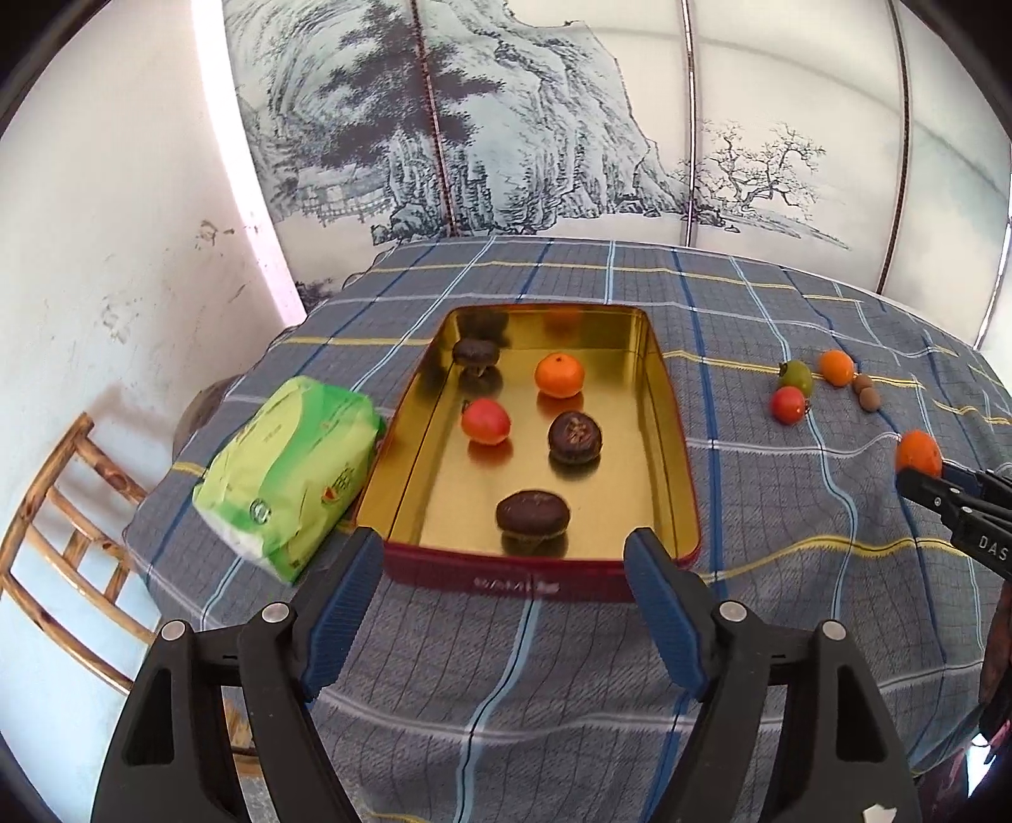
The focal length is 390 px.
(1) Of the red tin and the green tissue pack, which has the smaller depth?
Solution: the red tin
(2) How far from the camera would you say the red tomato at (x=486, y=421) is, in inches? Roughly is fine. Spell it out.
Solution: ten inches
(3) From the camera's point of view, which is nearer: the green tomato at (x=796, y=377) or the painted landscape screen?
Solution: the green tomato
(4) Depth estimate for the checked tablecloth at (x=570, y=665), please. In inches, please. Roughly is fine. Spell it out.
Solution: six inches
(5) If I drew a straight line from the checked tablecloth to the green tissue pack at (x=288, y=463), how long would it be, in inches? Roughly is fine. Spell it out.
Solution: eight inches
